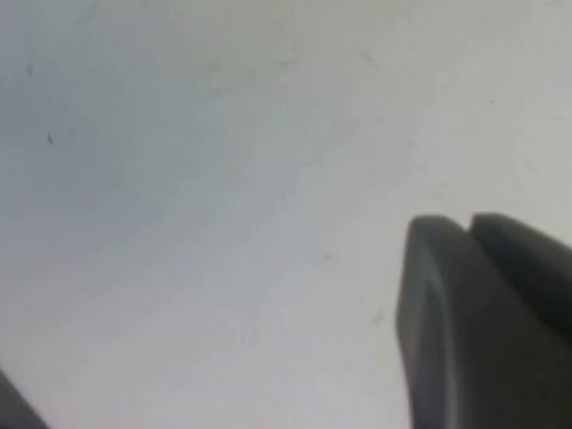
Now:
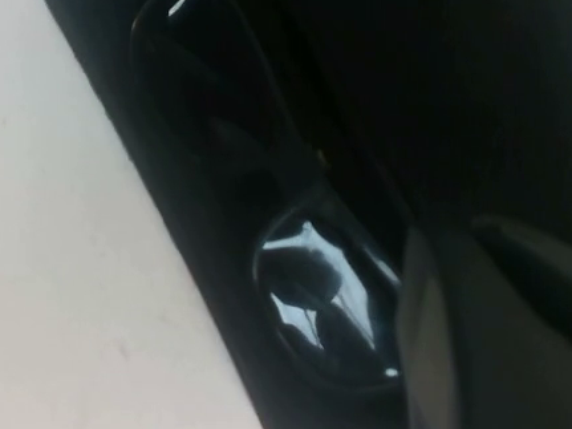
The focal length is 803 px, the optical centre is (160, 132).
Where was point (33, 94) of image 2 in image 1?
out of view
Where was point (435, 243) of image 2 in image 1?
on the gripper
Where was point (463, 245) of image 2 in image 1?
on the gripper
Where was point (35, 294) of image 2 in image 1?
out of view
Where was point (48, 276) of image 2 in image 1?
out of view
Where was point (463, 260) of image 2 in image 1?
on the gripper
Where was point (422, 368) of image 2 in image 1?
on the gripper
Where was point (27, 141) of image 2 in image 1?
out of view
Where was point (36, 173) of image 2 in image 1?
out of view
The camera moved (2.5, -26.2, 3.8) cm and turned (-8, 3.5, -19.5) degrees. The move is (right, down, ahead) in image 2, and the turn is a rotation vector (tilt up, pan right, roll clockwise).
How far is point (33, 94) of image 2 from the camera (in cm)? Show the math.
Match in image 1: out of view, so can't triangulate
Estimated depth ≈ 27.9 cm
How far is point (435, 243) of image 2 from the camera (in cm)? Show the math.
Match in image 1: it moves with the camera, so can't triangulate
Estimated depth ≈ 10.7 cm
